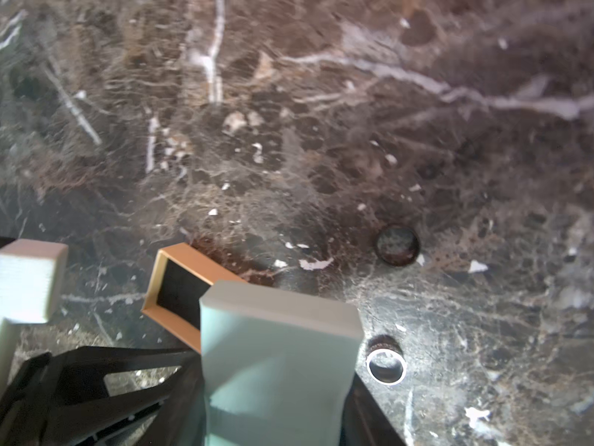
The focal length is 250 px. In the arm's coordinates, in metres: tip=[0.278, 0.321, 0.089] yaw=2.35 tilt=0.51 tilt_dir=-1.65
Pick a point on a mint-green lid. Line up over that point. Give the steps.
Mint-green lid: at (277, 327)
Going straight down, the gripper lands at: (269, 372)
Error right in the image ≈ 0.008 m
Error up in the image ≈ 0.023 m
Image right, in the arm's axes = (cos(yaw), sin(yaw)) = (cos(2.35), sin(2.35)) = (-0.703, 0.711)
Image up, in the arm's axes = (-sin(yaw), cos(yaw)) = (-0.711, -0.703)
Move = error right · image right + error up · image up = 0.008 · (-0.703, 0.711) + 0.023 · (-0.711, -0.703) = (-0.022, -0.010) m
New position = tip + move = (0.278, 0.321) + (-0.022, -0.010) = (0.256, 0.311) m
Distance to move = √((-0.022)² + (-0.010)²) = 0.024 m
Lined up already (within 0.02 m)? 0.024 ≥ 0.02, so no
